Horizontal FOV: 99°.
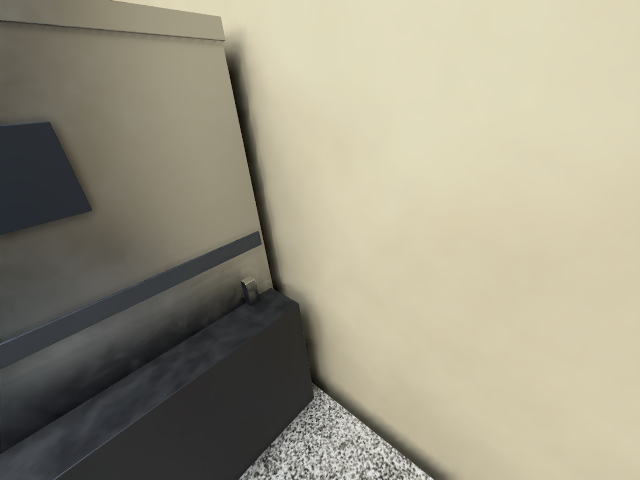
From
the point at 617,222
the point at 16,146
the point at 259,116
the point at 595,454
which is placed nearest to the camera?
the point at 617,222

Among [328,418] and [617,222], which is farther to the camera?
[328,418]

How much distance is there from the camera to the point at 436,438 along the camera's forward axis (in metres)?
0.65

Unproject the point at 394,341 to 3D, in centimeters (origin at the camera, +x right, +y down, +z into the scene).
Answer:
(16.9, 23.1, 62.5)

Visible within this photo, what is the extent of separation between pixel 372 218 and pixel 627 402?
1.418 feet

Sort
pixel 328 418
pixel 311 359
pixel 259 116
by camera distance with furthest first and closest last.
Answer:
pixel 311 359 > pixel 328 418 > pixel 259 116

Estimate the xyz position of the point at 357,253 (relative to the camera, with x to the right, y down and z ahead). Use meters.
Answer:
(0.082, 0.029, 0.598)

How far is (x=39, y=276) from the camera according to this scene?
1.449 feet

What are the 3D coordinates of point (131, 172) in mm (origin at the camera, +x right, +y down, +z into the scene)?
(-342, -123, 499)

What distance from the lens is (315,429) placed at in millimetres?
792

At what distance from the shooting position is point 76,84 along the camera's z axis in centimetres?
42.1

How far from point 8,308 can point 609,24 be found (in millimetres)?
830

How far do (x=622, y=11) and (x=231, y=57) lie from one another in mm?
652

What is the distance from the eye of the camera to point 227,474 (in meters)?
0.67

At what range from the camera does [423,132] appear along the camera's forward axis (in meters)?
0.41

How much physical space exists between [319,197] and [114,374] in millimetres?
558

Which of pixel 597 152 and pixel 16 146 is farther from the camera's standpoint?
pixel 16 146

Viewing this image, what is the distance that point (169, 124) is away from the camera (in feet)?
1.72

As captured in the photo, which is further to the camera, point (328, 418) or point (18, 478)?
point (328, 418)

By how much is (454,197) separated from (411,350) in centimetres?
35.7

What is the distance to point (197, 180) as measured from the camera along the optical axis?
0.59m

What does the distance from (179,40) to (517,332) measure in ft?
2.51

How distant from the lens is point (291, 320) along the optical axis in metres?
0.71
